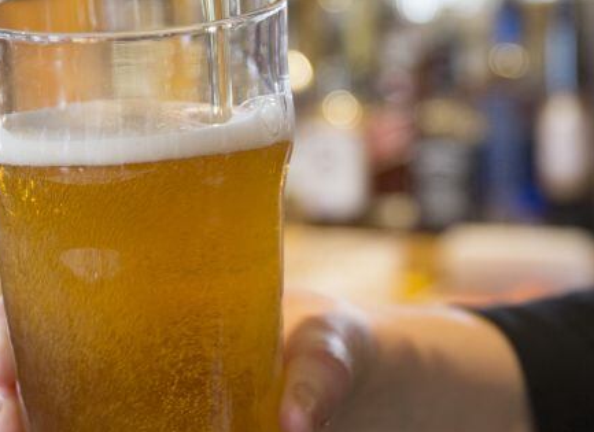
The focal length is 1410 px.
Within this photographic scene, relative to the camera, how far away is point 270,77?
0.73m

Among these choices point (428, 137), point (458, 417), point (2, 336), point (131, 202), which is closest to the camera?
point (131, 202)

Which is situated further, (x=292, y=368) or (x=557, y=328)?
(x=557, y=328)

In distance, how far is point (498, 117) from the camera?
11.3 feet

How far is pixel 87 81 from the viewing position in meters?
0.68

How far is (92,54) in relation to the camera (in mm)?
674

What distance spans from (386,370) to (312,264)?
222 centimetres

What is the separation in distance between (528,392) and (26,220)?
44cm

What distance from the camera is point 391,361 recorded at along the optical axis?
940 mm

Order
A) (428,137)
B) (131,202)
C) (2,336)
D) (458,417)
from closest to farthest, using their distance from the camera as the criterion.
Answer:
1. (131,202)
2. (2,336)
3. (458,417)
4. (428,137)

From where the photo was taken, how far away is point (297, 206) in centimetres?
360

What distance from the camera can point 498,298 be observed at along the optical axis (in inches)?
117

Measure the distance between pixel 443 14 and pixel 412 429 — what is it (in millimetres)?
2999

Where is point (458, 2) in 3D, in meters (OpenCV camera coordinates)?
(0.44, -0.59, 3.89)

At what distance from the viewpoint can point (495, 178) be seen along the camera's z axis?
3510 millimetres

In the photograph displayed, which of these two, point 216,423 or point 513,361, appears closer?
point 216,423

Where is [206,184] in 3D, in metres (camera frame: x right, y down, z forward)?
(-0.04, -0.02, 0.68)

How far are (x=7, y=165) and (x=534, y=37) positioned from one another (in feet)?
10.4

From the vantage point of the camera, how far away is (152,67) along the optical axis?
0.67 m

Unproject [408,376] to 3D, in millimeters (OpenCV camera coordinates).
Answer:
(72, 104, 948)

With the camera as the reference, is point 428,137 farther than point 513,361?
Yes

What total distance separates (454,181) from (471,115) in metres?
0.18

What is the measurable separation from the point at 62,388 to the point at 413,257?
104 inches
